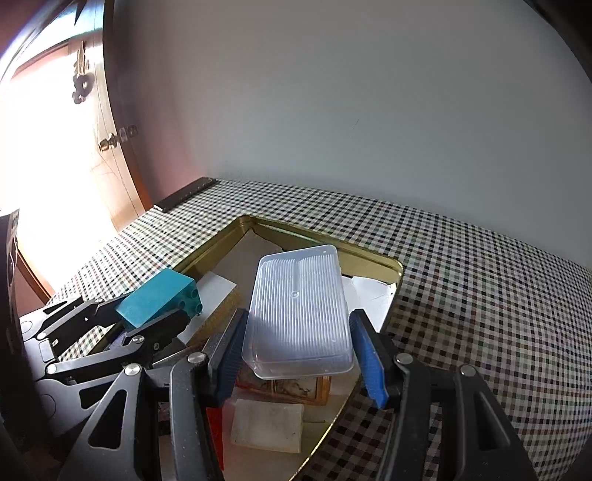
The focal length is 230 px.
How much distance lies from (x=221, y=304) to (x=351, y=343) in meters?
0.134

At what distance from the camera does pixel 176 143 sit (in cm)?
56.9

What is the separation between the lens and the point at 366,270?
0.212 meters

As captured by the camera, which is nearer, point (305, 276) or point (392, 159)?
point (305, 276)

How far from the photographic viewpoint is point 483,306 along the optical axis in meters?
0.187

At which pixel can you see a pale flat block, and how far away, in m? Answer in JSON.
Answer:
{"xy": [266, 426], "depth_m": 0.116}

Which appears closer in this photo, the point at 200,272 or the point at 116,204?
the point at 200,272

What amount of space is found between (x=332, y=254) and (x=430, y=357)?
134 mm

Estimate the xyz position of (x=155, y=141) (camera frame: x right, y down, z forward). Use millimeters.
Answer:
(-505, -399, 612)

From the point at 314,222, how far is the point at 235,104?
32.8 cm

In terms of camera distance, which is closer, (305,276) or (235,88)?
(305,276)

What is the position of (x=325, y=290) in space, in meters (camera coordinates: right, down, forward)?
(0.015, 0.019, 0.120)

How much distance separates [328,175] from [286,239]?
21.9cm

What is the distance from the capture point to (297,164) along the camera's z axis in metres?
0.429

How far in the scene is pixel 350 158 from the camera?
14.46 inches

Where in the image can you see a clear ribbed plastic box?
(300,311)

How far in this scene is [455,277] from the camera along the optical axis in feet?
0.738

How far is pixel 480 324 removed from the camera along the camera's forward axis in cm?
17.2

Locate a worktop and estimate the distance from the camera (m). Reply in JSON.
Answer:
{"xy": [463, 266], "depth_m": 0.235}

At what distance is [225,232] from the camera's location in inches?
9.80

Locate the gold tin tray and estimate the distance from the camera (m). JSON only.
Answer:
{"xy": [374, 259], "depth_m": 0.199}
